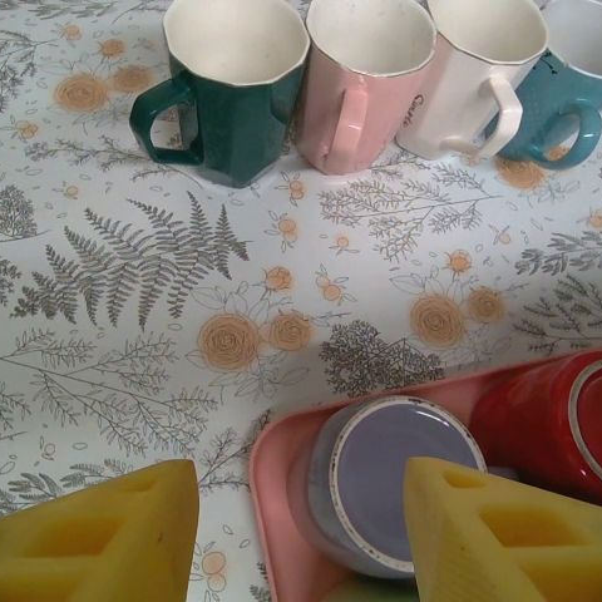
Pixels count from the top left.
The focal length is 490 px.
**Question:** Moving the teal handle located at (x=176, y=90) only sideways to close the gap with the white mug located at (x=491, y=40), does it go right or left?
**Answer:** right

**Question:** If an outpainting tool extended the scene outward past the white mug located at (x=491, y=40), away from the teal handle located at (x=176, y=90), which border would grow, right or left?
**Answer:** right

